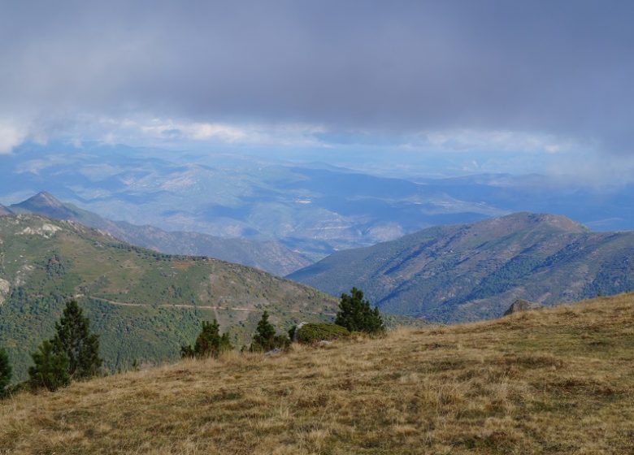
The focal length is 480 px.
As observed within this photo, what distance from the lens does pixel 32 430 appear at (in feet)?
40.6

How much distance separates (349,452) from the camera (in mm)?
9156

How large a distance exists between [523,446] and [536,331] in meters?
12.7

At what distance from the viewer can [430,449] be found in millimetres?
8891

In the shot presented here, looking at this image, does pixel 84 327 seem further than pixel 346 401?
Yes

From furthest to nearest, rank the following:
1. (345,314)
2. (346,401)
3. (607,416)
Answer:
(345,314), (346,401), (607,416)

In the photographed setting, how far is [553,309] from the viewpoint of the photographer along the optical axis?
87.6 feet

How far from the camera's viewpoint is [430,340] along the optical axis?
2138 cm

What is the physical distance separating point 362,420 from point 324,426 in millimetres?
908

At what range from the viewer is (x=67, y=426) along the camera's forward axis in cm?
1253

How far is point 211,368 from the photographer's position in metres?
19.5

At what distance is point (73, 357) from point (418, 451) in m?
37.7

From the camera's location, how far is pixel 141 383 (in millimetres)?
17219

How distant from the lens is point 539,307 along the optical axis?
36.2 m

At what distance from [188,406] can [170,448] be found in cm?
349

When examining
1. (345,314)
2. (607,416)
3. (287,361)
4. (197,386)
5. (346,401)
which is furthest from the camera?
(345,314)

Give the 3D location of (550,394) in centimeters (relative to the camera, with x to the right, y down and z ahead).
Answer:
(567, 406, 1161)

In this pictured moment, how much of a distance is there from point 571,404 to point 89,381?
17.2 metres

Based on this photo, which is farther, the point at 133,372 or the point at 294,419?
the point at 133,372

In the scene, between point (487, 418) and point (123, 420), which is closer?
point (487, 418)

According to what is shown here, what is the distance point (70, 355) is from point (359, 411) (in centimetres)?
3271

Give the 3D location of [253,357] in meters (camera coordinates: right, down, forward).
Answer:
(-2.81, 5.74, 21.03)

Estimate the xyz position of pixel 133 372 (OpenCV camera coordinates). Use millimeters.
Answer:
(-7992, 6326, 20844)
